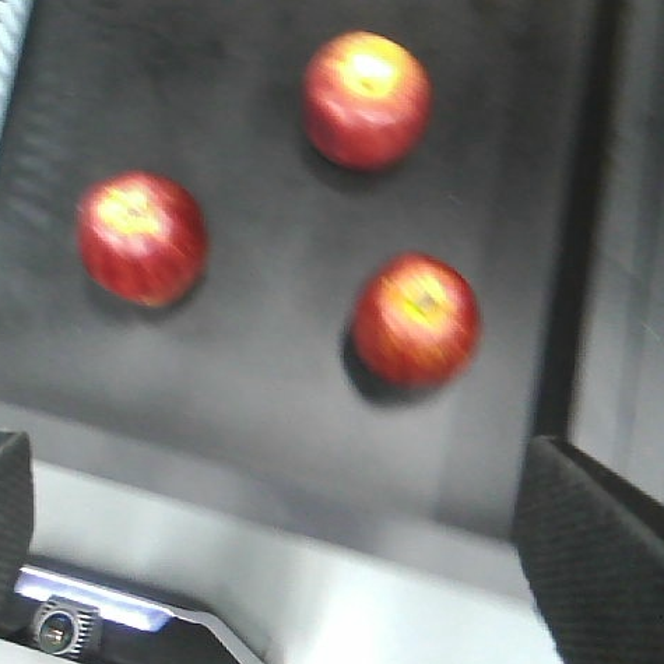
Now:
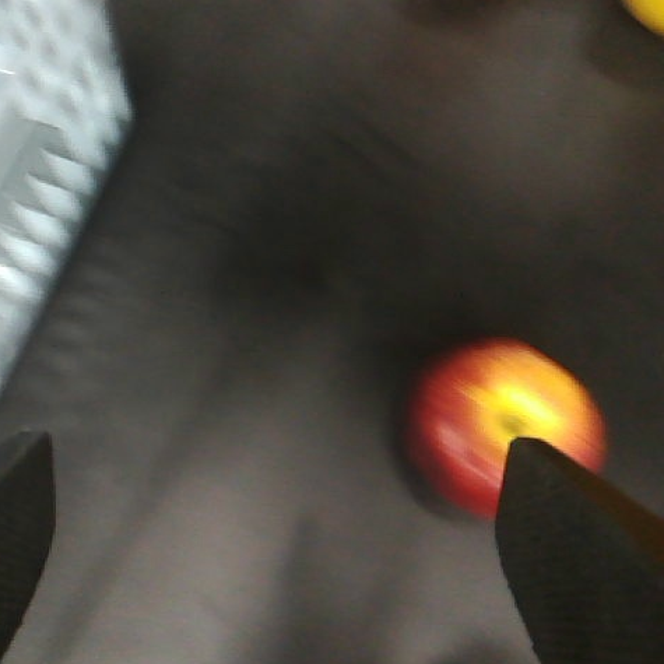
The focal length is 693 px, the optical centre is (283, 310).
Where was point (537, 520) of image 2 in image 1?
on the gripper
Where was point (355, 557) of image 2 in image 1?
[257, 200]
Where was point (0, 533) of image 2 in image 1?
on the gripper
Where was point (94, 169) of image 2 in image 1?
out of view
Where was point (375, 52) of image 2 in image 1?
out of view
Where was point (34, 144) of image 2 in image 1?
out of view
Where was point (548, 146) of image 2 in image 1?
out of view
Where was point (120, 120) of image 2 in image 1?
out of view
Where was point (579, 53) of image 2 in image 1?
out of view
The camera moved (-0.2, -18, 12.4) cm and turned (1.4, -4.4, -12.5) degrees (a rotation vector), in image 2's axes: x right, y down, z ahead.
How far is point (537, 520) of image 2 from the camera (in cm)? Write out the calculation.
Match in image 1: it moves with the camera, so can't triangulate
Depth by eye: about 10.9 cm
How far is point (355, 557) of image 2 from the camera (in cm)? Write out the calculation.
Match in image 1: (257, 200)
Lens distortion: small
Corrected for the turn = (257, 200) rotated by (-1.4, 4.4, 12.5) degrees = (332, 220)
Parallax in y = 220 - 557 = -337 px
Pixels from centre = 220 - 310 = -90 px
Depth = (focal length * move down - pixels from centre * move ahead) / parallax = (693 * (-18) - (-90) * 12.4) / (-337) = (-12474 - (-1116)) / (-337) = -11358 / (-337) = 33.7 cm
